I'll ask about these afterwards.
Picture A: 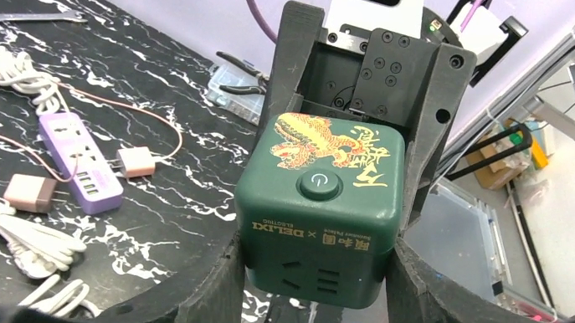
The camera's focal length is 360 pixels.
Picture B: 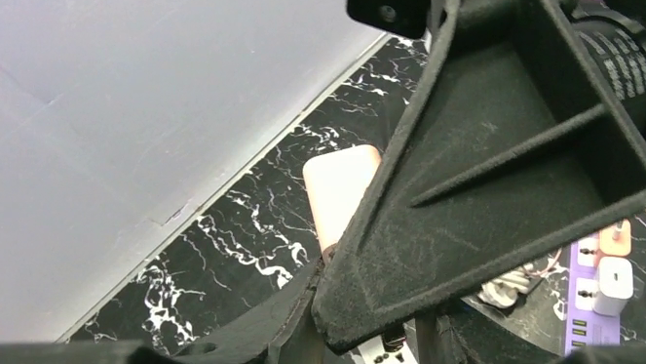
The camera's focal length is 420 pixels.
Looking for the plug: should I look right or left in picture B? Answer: Right.
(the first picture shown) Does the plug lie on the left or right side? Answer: Left.
